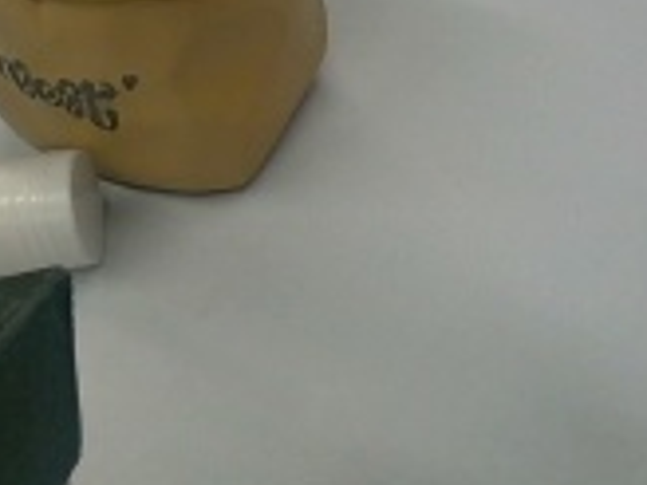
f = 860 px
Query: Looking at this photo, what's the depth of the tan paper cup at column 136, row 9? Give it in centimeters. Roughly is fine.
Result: 16 centimeters
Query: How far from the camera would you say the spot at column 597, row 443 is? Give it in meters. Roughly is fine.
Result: 0.16 meters
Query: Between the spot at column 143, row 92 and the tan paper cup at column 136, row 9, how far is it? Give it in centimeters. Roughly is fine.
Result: 2 centimeters
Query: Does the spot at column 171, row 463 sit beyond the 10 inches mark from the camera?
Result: No
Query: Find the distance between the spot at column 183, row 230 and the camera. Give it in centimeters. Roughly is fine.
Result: 20 centimeters
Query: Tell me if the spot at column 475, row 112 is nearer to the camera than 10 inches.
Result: Yes
